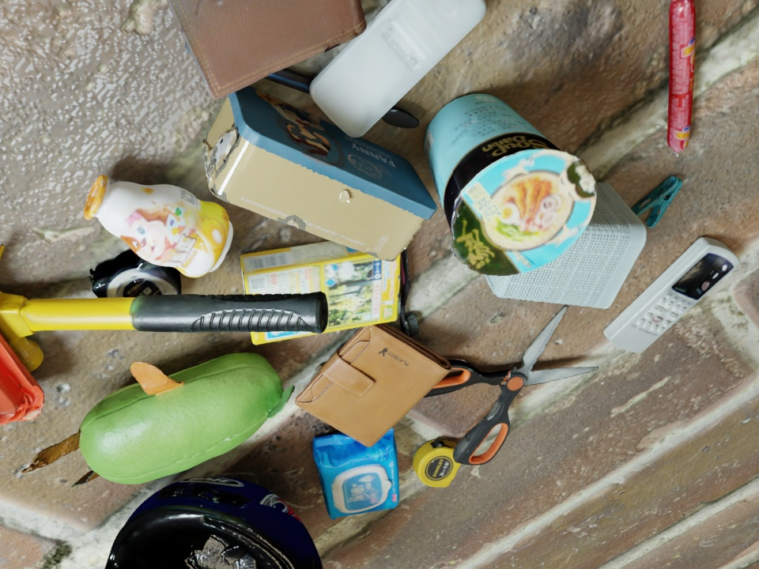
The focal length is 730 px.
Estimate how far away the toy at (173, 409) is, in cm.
69.2
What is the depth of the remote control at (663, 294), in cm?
77.1
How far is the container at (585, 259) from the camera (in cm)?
63.9
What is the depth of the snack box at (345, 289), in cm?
65.9
